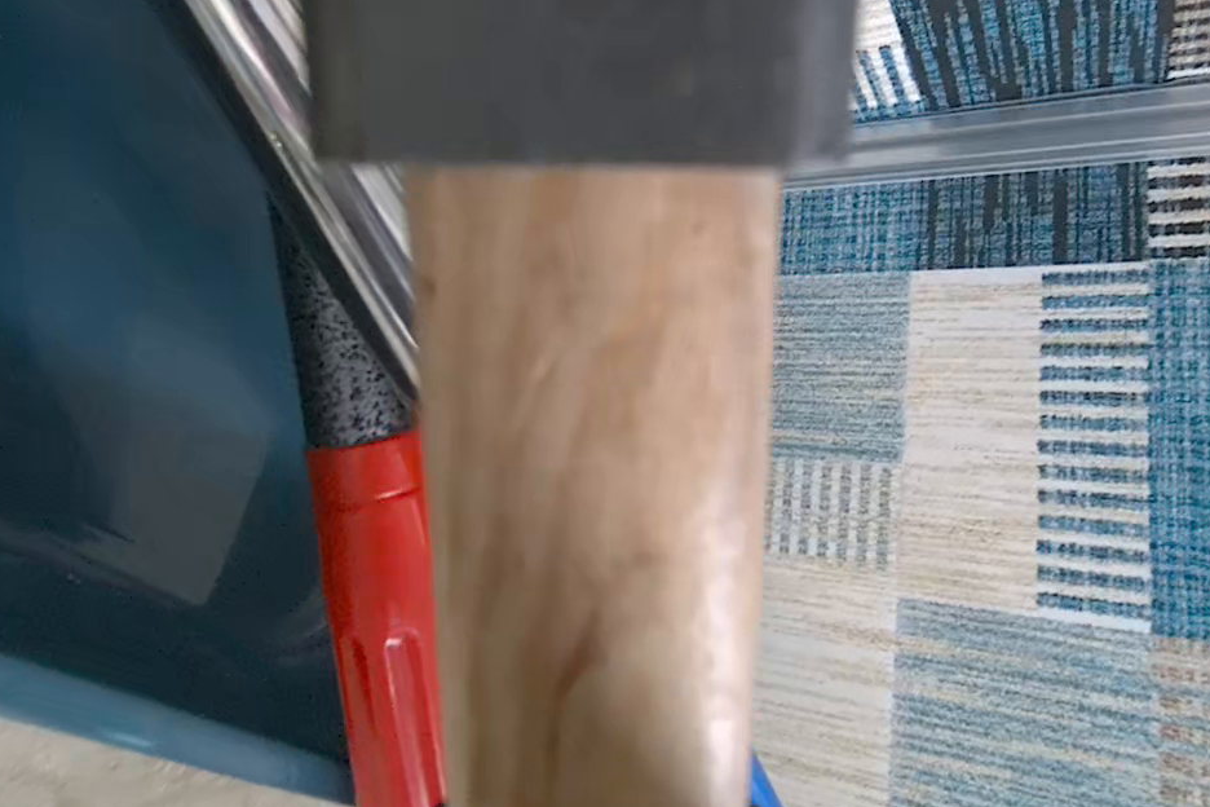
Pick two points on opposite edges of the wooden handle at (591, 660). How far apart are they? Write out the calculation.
Real size ≈ 2.1 cm
Opposite edges: (440, 660), (753, 660)
Size in the image = 753 − 440 = 313 px
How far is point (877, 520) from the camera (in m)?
0.599
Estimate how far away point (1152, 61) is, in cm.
53.0
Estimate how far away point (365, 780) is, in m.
0.182
